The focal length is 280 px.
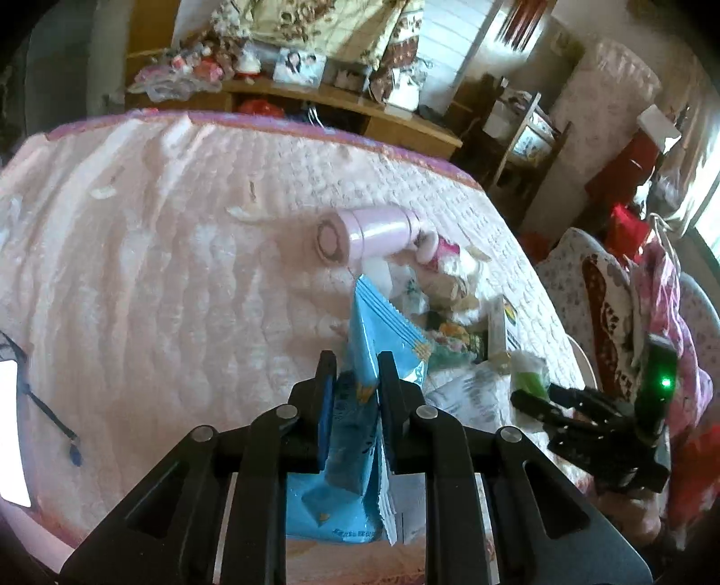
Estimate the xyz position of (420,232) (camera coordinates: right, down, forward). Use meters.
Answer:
(0.087, -0.084, 0.368)

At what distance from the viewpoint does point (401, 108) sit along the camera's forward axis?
53.11 inches

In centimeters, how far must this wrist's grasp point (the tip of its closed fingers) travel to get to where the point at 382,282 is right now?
14.3

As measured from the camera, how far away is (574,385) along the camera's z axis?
349 mm

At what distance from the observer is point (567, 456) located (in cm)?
13.0

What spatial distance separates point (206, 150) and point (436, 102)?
1.550 metres

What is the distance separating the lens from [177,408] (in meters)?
0.182

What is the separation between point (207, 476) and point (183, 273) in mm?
268

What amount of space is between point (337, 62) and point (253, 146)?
1199mm

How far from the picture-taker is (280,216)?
0.363 m

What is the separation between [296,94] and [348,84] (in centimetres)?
39.0

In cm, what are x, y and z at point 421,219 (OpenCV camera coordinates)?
(9.1, -10.4, 37.2)

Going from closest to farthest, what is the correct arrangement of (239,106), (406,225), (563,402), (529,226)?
(563,402), (406,225), (239,106), (529,226)

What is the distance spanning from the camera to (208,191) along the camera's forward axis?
1.151 ft

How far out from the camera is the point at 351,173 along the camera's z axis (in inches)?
19.98

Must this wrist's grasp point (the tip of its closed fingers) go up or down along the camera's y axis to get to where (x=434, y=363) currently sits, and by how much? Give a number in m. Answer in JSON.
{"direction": "down", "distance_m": 0.031}

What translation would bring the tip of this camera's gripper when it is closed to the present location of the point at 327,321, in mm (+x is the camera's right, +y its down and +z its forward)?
(-30, -7, 156)

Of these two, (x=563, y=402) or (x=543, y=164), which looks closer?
(x=563, y=402)

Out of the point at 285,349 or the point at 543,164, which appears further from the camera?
the point at 543,164

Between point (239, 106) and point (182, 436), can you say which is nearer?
point (182, 436)

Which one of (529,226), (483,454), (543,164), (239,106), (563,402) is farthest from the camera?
(529,226)

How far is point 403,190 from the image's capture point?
53.2 cm

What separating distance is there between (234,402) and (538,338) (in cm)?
44.8

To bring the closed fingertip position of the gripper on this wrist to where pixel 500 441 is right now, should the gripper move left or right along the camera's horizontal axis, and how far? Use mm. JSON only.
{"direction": "right", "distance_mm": 41}

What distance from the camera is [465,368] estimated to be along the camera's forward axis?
0.880 ft

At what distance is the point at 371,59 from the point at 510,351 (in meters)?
1.383

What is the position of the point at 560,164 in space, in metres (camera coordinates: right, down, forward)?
(1.241, -0.794, 1.214)
